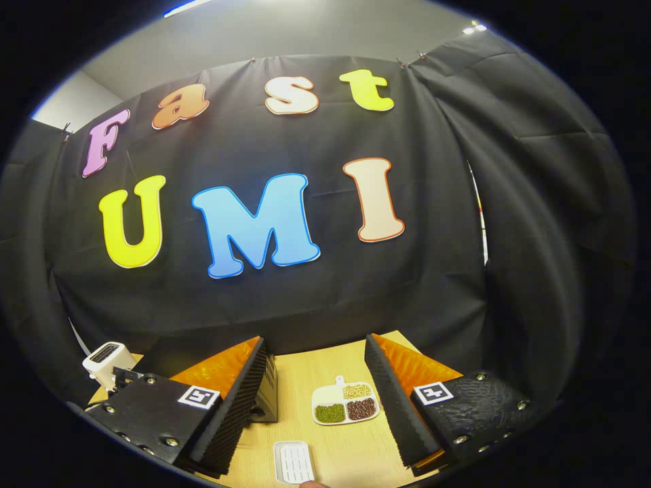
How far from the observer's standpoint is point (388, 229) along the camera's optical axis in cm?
63.6

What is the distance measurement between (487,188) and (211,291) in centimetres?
93.4

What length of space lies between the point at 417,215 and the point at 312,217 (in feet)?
1.11

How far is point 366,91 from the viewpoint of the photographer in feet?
1.98

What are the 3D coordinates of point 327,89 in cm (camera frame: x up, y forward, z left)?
(61.9, 58.0, -2.1)

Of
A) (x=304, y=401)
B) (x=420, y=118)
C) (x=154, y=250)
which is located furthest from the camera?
(x=420, y=118)

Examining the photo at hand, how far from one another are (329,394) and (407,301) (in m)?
0.42

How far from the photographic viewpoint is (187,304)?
53.3 centimetres

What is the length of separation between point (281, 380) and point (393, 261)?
1.720 ft

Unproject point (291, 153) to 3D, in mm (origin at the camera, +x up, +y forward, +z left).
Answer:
(297, 571, 95)

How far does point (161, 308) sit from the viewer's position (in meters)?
0.51

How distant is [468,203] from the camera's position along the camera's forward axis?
617mm

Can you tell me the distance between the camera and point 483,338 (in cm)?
59.2

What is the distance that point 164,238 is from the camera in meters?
0.50

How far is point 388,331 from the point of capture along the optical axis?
66.8cm

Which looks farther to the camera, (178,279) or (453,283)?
(453,283)

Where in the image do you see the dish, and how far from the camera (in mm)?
(346, 403), 365 mm

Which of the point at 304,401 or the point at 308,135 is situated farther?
the point at 308,135

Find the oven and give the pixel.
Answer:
(264, 390)
